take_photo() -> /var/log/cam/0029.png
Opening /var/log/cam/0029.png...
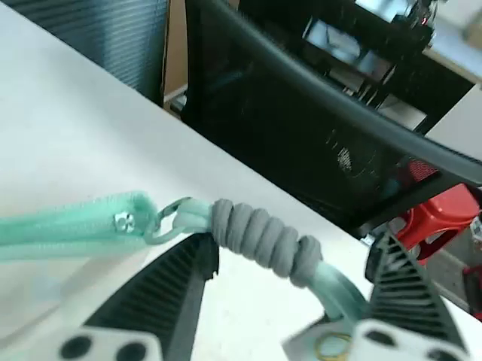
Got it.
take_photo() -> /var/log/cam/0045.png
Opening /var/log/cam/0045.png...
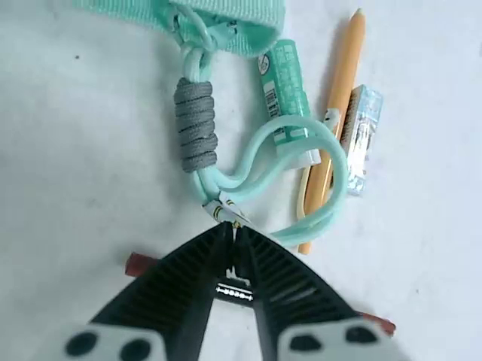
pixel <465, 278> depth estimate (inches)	9
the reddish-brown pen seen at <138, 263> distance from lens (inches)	5
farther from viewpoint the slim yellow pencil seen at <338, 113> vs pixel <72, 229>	slim yellow pencil seen at <338, 113>
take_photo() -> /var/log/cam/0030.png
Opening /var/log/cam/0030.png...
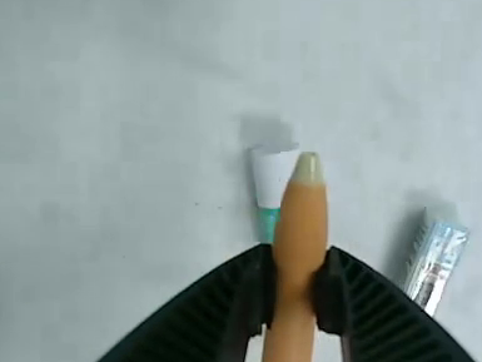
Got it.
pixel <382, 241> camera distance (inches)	9
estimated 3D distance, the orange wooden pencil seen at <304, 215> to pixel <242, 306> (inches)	1
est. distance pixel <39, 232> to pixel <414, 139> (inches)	6
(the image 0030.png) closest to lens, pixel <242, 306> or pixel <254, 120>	pixel <242, 306>
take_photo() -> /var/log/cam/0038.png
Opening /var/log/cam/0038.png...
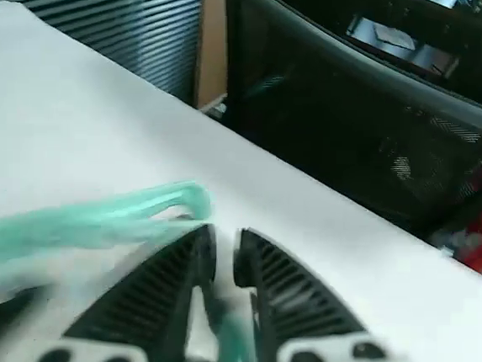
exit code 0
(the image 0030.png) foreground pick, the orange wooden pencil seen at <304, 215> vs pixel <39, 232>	orange wooden pencil seen at <304, 215>
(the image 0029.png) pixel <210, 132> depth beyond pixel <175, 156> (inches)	6
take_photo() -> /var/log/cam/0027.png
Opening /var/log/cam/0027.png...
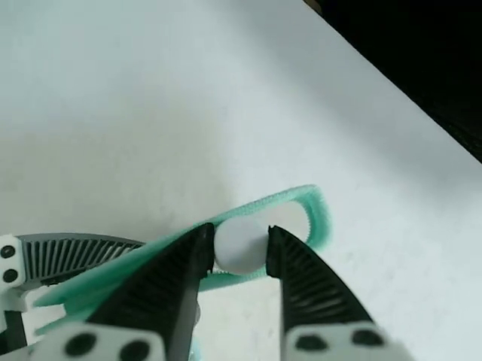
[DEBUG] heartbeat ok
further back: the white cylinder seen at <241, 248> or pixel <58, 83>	pixel <58, 83>
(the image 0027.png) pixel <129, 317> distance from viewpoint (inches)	3
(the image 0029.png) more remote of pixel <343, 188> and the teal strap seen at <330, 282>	pixel <343, 188>
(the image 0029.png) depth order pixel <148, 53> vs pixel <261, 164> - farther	pixel <148, 53>
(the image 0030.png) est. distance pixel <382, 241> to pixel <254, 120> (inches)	3
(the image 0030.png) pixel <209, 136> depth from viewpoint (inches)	9
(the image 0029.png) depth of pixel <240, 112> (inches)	23
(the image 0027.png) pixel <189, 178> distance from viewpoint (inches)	14
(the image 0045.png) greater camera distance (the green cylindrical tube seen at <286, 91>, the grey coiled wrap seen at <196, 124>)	green cylindrical tube
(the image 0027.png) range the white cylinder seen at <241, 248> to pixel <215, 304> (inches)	8
